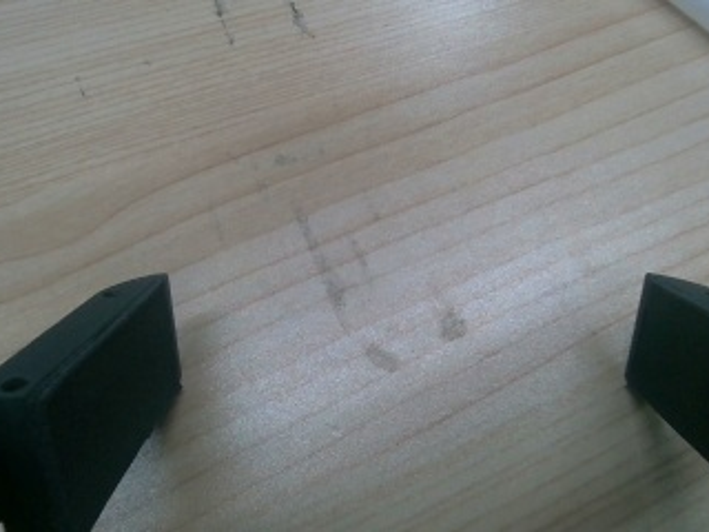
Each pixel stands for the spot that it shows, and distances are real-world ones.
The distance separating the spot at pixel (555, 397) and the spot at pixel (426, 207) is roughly 51 mm.
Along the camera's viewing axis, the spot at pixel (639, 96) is 132 mm out.
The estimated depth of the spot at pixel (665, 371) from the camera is 81 mm.
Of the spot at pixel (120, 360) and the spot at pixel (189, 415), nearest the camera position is the spot at pixel (120, 360).
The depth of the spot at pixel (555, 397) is 101 mm.
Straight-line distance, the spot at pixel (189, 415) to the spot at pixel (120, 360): 33 mm.
